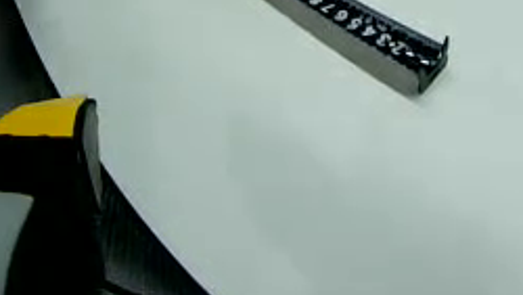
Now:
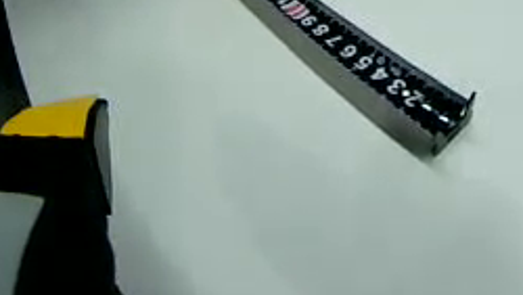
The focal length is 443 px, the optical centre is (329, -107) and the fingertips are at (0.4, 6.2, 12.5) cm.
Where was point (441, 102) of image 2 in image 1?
[422, 49]
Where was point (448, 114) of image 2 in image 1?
[430, 58]
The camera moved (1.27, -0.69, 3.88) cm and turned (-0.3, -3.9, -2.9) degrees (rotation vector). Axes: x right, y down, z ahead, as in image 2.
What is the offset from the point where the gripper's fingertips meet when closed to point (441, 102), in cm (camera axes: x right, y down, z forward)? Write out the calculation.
In image 1: (422, 49)
Lens distortion: too large to triangulate
Estimated depth ≈ 16.2 cm
Right of the camera ≈ 4.6 cm
Down from the camera ≈ 8.5 cm
Offset = (right, down, depth) - fingertips = (4.6, 8.5, 16.2) - (0.4, 6.2, 12.5) = (4.2, 2.3, 3.7) cm
Between the fingers? no
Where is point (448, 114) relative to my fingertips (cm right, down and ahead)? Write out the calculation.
In image 1: (430, 58)
Lens distortion: too large to triangulate
Estimated depth ≈ 15.6 cm
Right of the camera ≈ 4.7 cm
Down from the camera ≈ 8.8 cm
Offset = (right, down, depth) - fingertips = (4.7, 8.8, 15.6) - (0.4, 6.2, 12.5) = (4.3, 2.6, 3.1) cm
Between the fingers? no
